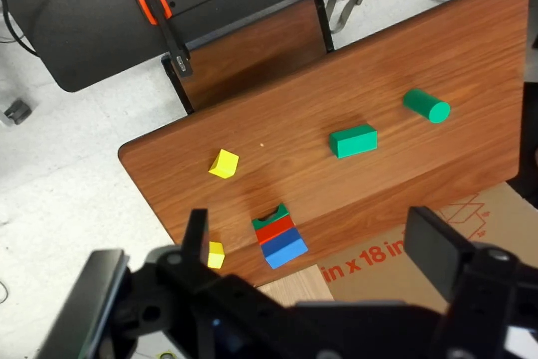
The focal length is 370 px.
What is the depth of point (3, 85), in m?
1.133
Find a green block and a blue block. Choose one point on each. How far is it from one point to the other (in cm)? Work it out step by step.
Green block: pixel (352, 141), depth ≈ 52.8 cm
Blue block: pixel (286, 247), depth ≈ 54.3 cm
Offset across the image ≈ 18.3 cm
Depth offset = 54.3 - 52.8 = 1.5 cm
Distance = √(offset across the image² + depth offset²) = √(18.3² + 1.5²) = 18.4 cm
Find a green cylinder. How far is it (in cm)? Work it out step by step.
Pixel: (423, 103)
Edges: (405, 95), (447, 116)
Size in pixels = √((447 - 405)² + (116 - 95)²) = 47 px
True size ≈ 6.9 cm
Depth = focal length × true size / size in pixels = 370 × 6.9 / 47 = 54.3 cm
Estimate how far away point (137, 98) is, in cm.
123.4
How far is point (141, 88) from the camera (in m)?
1.218
